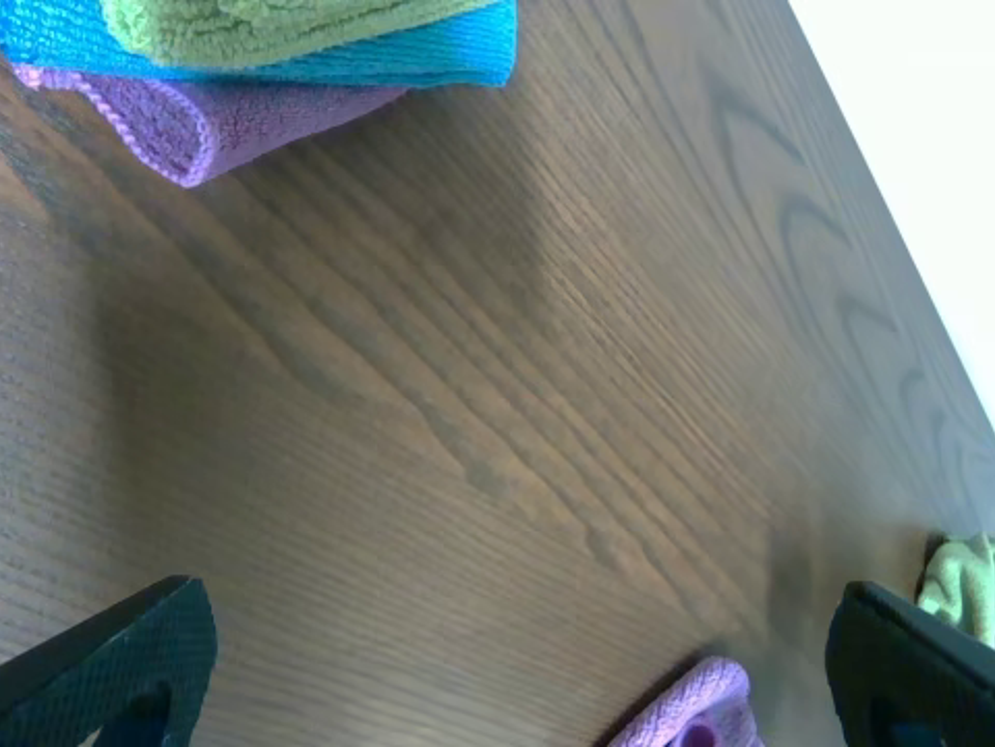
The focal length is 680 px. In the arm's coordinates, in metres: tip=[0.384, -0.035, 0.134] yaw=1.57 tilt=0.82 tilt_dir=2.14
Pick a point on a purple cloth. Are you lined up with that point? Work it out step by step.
Purple cloth: pixel (193, 127)
Where the gripper would land if it went straight down: (189, 467)
Error right in the image ≈ -0.005 m
Error up in the image ≈ 0.094 m
Image right, in the arm's axes = (cos(yaw), sin(yaw)) = (cos(1.57), sin(1.57)) = (0.001, 1.000)
Image up, in the arm's axes = (-sin(yaw), cos(yaw)) = (-1.000, 0.001)
Move = error right × image right + error up × image up = -0.005 × (0.001, 1.000) + 0.094 × (-1.000, 0.001) = (-0.094, -0.005) m
Goal = tip + move = (0.384, -0.035) + (-0.094, -0.005) = (0.290, -0.040) m
Length of the move = √((-0.094)² + (-0.005)²) = 0.094 m
Lined up (within 0.02 m)? 0.094 ≥ 0.02, so no
